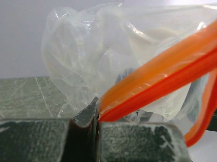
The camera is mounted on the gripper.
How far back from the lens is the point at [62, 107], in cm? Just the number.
56.2
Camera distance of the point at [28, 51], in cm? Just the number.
55.5
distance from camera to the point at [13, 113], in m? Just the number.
0.430
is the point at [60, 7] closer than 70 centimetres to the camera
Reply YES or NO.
YES
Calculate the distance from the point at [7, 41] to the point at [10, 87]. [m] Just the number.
0.179
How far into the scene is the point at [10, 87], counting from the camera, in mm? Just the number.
524
